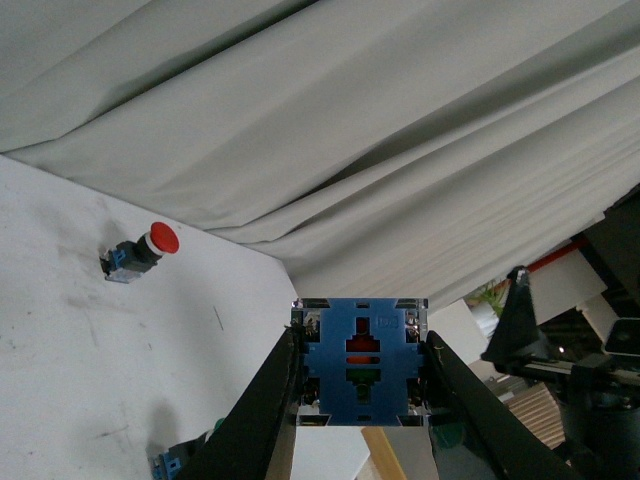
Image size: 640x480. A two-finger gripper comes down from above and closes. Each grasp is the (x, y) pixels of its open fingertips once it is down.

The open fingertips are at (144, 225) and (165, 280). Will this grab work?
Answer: Yes

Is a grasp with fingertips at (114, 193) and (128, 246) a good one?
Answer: No

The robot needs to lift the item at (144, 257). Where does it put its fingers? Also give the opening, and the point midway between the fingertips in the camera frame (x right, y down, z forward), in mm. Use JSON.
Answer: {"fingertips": [[116, 234], [171, 263]], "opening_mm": 78, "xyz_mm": [-185, 5, 422]}

